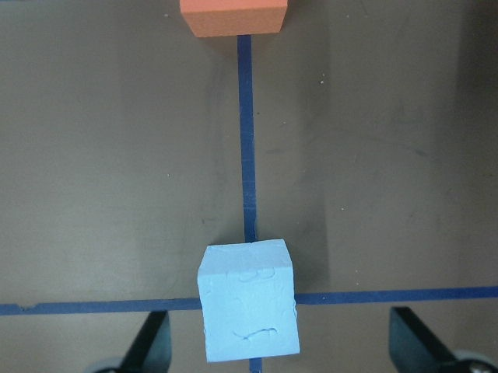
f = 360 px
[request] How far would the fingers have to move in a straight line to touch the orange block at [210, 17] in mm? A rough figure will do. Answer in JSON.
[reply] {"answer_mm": 172}
